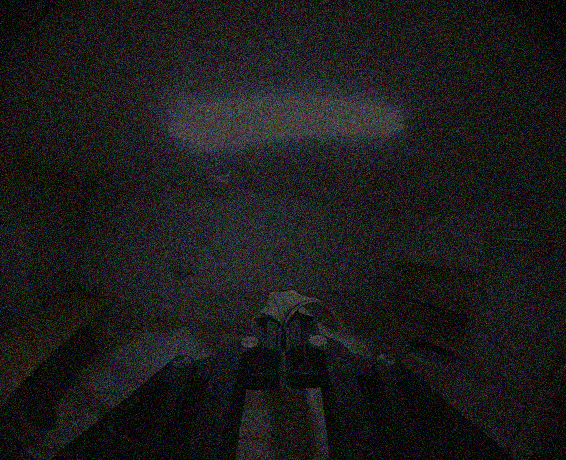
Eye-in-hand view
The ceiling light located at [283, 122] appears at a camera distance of 17.4 inches.
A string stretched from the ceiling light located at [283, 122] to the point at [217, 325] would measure 42.2 inches.
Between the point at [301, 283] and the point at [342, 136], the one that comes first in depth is the point at [342, 136].
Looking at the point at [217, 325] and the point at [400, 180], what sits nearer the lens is the point at [400, 180].
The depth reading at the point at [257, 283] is 52.1 inches.
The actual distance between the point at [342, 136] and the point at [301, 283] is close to 42.2 inches.
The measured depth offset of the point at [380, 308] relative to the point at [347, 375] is 58.7 inches.
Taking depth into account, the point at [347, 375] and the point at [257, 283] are 50.8 inches apart.
